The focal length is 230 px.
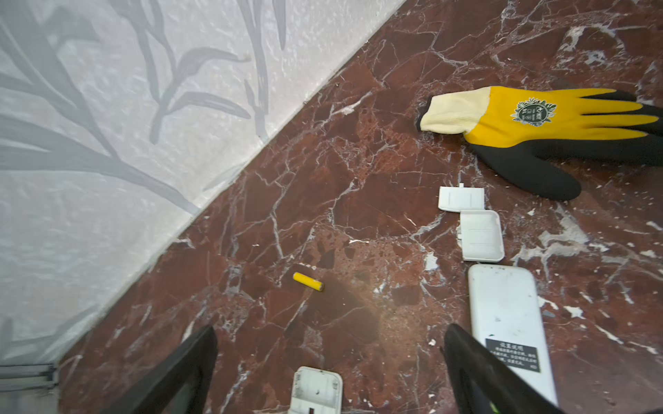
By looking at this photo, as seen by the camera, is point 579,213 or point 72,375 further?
point 72,375

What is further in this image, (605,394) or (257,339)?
(257,339)

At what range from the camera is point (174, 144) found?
41.0cm

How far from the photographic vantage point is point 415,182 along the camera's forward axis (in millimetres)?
323

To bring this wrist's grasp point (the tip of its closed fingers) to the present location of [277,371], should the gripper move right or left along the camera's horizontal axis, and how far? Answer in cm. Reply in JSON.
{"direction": "left", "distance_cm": 6.4}

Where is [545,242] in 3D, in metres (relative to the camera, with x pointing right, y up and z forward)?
(0.223, -0.035, 0.241)

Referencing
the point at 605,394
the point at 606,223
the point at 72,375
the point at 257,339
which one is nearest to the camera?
the point at 605,394

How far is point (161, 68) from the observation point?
0.351 metres

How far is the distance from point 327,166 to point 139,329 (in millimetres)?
401

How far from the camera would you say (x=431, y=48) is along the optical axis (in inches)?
16.97

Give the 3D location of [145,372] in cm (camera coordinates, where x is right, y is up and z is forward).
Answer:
(-27.5, -23.1, 34.4)

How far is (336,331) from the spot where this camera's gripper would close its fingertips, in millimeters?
202

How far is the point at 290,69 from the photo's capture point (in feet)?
1.561

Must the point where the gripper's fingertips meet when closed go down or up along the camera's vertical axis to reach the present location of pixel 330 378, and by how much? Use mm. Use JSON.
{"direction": "down", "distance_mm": 122}

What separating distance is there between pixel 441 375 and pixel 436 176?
0.215 m

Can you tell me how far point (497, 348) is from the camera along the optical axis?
0.205 meters

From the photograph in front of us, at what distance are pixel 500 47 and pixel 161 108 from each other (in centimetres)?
55.3

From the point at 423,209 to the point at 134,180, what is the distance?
0.468 meters

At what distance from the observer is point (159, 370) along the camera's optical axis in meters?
0.070

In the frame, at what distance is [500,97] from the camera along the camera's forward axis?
296mm

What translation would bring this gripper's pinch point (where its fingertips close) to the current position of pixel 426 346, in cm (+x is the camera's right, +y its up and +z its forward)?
(9.9, -8.4, 14.4)

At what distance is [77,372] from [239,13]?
62.3 cm

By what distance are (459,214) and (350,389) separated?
0.222 meters

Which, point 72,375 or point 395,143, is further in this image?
point 72,375

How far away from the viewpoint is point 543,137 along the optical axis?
0.258m

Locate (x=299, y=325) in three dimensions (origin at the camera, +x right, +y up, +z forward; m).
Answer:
(-0.039, -0.141, 0.293)

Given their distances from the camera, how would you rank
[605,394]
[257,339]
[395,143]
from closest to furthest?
[605,394] → [257,339] → [395,143]
